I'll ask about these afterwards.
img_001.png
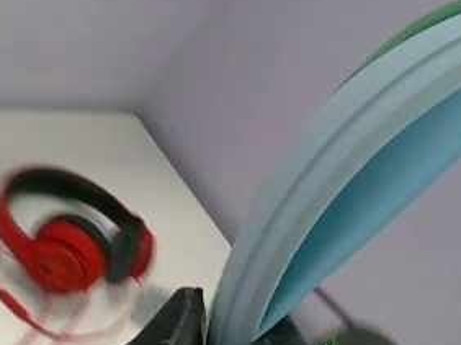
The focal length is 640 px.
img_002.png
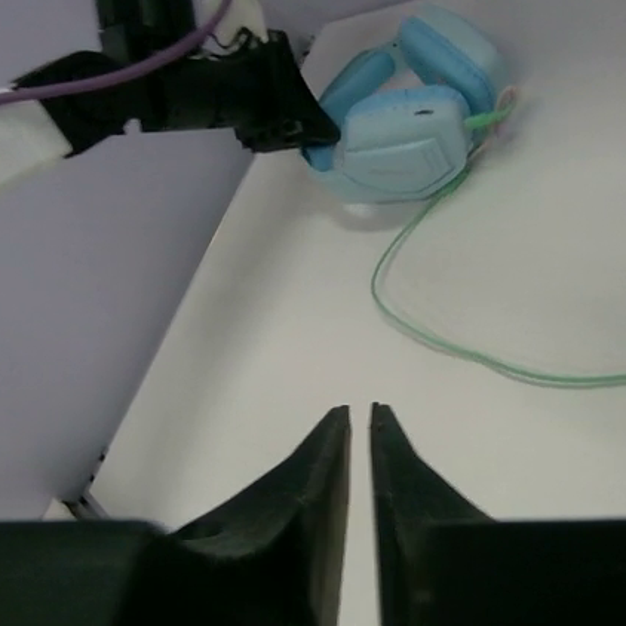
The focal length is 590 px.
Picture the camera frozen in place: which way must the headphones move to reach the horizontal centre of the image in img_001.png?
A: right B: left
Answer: A
